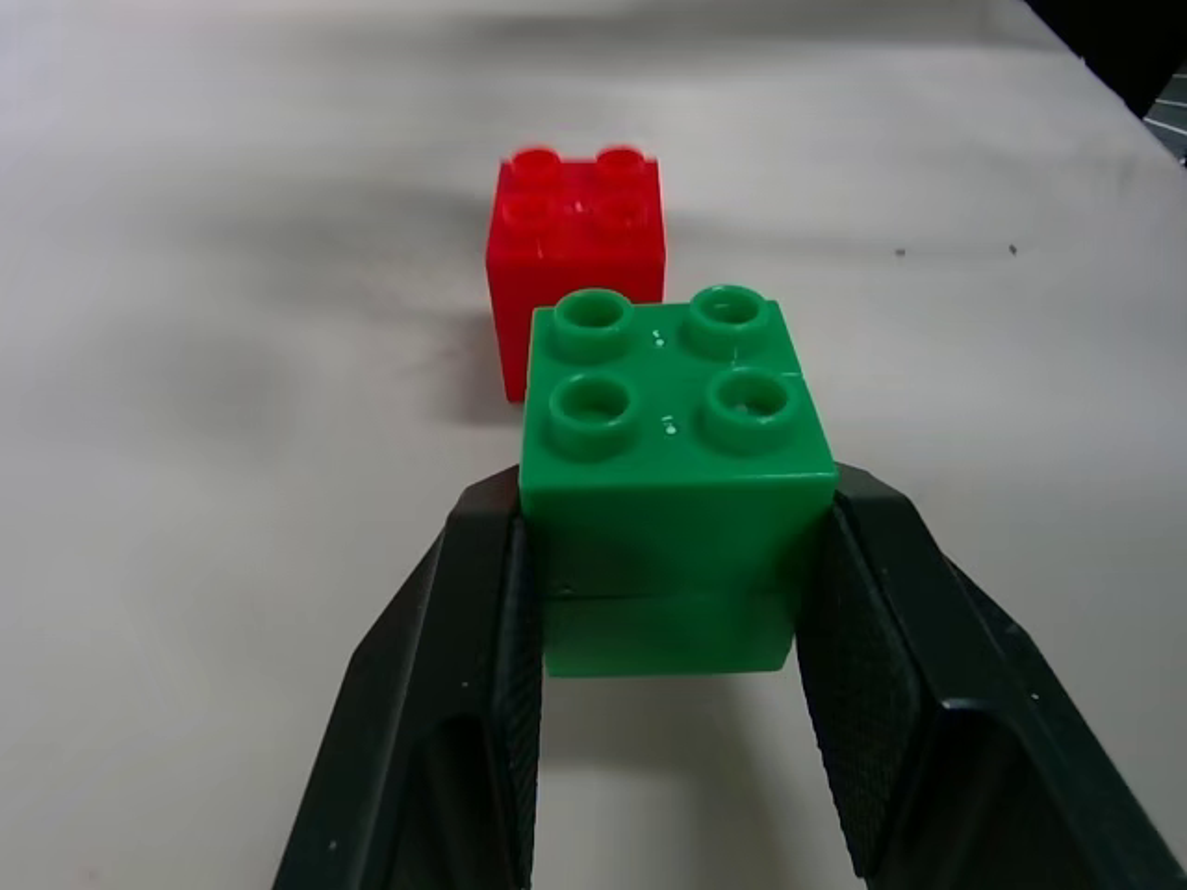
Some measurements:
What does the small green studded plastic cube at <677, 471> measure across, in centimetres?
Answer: Approx. 3.1 cm.
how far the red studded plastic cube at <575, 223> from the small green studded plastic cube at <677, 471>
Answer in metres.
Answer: Approx. 0.067 m.
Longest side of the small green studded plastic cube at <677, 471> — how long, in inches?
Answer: Approx. 1.9 in.
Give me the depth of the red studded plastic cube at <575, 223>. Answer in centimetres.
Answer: Approx. 12.5 cm.
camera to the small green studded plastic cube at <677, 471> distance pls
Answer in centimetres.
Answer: Approx. 7.4 cm.
